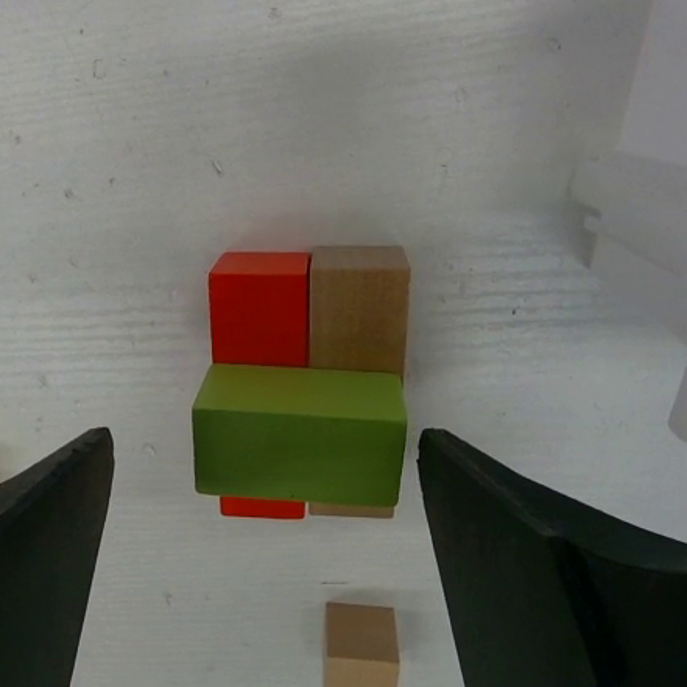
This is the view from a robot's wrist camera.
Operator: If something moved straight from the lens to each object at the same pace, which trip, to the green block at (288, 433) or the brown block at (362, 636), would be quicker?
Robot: The green block
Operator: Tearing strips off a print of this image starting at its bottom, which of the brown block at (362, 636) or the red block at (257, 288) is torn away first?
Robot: The brown block
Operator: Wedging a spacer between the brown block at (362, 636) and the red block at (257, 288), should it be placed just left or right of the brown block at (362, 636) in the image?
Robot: Left
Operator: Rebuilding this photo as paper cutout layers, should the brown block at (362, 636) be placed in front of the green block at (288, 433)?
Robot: No
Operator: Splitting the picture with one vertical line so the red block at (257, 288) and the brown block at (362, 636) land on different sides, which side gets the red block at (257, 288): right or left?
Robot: Left
